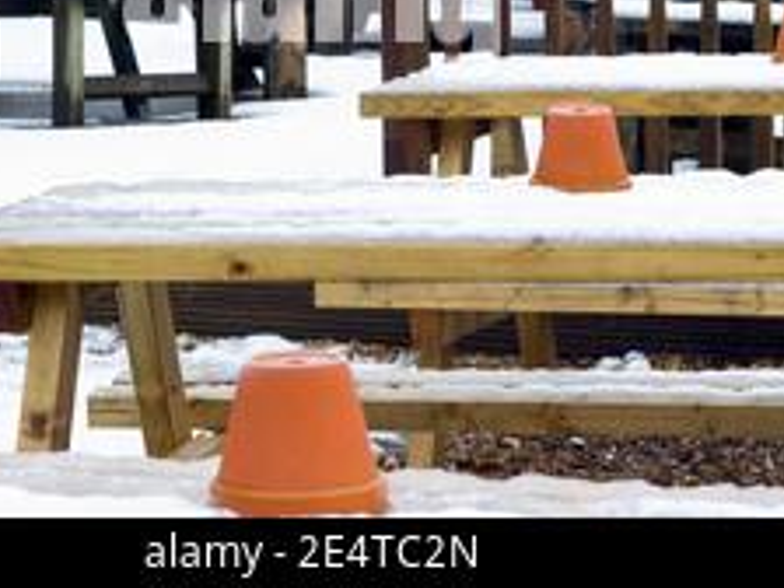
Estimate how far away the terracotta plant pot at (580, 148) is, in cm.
608.8
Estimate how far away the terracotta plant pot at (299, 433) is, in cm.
372.0
